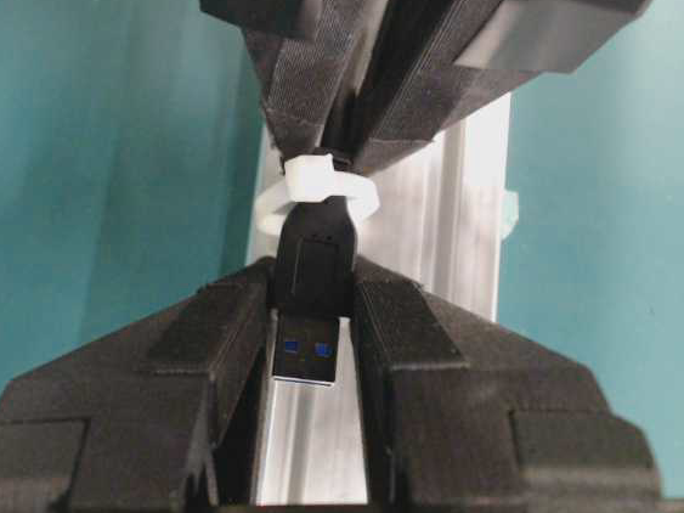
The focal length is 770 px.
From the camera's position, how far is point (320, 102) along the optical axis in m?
0.12

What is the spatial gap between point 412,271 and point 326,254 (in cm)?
3.6

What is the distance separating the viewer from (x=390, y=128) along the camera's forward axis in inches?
4.90

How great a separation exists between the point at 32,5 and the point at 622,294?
0.18 m

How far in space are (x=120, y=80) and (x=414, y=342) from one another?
0.485ft

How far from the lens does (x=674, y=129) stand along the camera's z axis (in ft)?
0.72

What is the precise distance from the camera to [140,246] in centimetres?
20.5

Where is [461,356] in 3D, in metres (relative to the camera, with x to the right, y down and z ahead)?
(0.014, 0.012, 0.093)

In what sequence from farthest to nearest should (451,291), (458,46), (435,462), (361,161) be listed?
(451,291)
(361,161)
(458,46)
(435,462)

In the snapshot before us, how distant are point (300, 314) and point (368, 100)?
0.05 meters

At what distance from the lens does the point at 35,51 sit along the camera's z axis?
0.702 feet

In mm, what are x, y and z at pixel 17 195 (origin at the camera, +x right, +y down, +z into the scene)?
(-87, -16, 206)

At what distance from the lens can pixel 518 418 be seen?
3.13 inches

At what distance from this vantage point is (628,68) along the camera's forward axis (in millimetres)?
223

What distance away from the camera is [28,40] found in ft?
0.70

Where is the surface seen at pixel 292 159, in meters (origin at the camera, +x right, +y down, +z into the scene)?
(-0.010, -0.020, 0.156)

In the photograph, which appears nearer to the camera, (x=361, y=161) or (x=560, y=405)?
(x=560, y=405)

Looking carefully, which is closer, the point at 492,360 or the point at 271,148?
the point at 492,360

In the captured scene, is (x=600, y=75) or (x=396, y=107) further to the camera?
(x=600, y=75)

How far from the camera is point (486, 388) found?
0.09 m

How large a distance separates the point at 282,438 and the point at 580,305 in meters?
0.09

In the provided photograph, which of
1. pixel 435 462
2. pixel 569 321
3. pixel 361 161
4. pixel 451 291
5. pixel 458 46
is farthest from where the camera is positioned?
pixel 569 321

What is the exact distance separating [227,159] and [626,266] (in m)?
0.11
